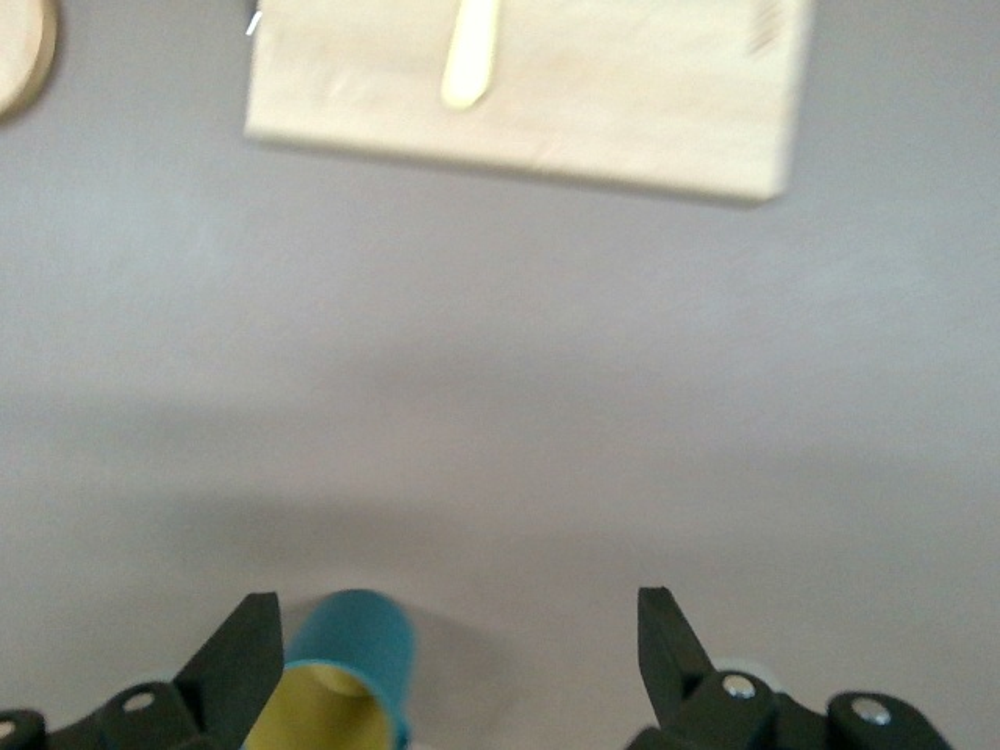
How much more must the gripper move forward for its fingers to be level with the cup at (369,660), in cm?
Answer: 15.5 centimetres from the fingertips.
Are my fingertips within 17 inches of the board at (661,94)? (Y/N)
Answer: Y.
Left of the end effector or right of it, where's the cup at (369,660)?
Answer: Left for the cup at (369,660).
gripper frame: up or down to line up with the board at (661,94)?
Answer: The gripper should go up.
